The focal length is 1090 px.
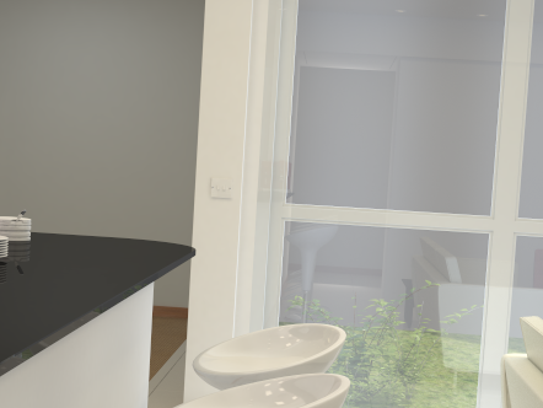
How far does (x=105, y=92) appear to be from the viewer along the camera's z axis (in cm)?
1025

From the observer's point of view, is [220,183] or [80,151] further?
[80,151]

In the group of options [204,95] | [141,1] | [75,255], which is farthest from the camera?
[141,1]

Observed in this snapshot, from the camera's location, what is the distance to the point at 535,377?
411cm

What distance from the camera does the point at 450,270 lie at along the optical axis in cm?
610

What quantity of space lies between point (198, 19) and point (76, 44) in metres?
1.17

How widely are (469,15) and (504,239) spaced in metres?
1.25

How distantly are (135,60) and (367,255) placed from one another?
4.77 metres

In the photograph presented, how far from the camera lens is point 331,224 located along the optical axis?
613 cm

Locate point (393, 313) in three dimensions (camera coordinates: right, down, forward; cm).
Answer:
(69, 62, 612)

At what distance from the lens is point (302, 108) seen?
612 centimetres

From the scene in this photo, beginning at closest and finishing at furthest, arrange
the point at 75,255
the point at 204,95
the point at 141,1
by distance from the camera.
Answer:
the point at 75,255, the point at 204,95, the point at 141,1

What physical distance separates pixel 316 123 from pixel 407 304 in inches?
44.8

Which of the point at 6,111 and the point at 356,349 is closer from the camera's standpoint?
the point at 356,349

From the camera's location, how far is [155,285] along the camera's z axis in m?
10.3

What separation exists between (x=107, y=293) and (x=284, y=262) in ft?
13.1

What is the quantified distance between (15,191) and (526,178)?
18.9ft

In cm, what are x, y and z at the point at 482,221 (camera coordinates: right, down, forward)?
(118, 10, 607)

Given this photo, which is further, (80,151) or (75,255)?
(80,151)

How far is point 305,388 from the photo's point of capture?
2578 mm

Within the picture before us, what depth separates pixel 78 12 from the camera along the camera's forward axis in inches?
403

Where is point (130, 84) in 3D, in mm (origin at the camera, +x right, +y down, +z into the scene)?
(-1316, -1118, 10238)

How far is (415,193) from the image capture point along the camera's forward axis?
20.0 ft
